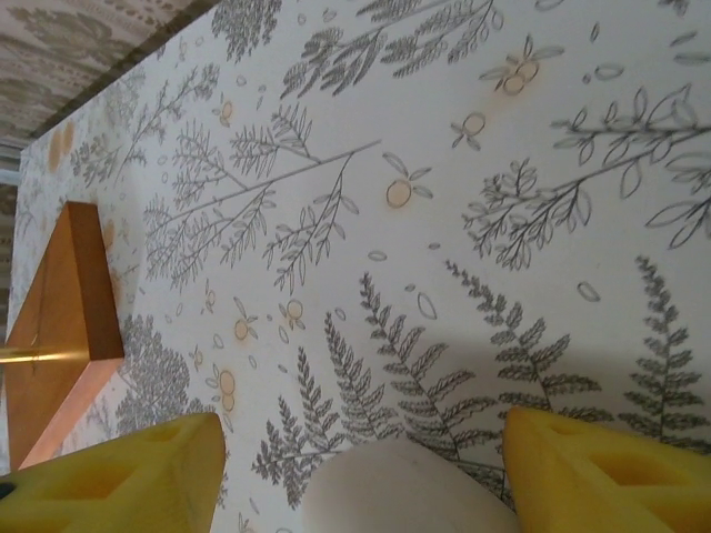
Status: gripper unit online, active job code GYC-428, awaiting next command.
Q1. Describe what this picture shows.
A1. Two yellow gripper fingers reach over a white surface printed with ferns, leafy branches and small orange berries, with a smooth white object between them and an orange-brown block with a brass-coloured rod at the left.

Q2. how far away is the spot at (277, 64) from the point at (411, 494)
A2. About 6.1 inches

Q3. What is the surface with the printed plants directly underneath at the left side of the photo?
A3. An orange-brown block

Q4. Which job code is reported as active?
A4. The active job code is GYC-428.

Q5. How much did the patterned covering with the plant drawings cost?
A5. The photo doesn't show what it cost, so I can't tell.

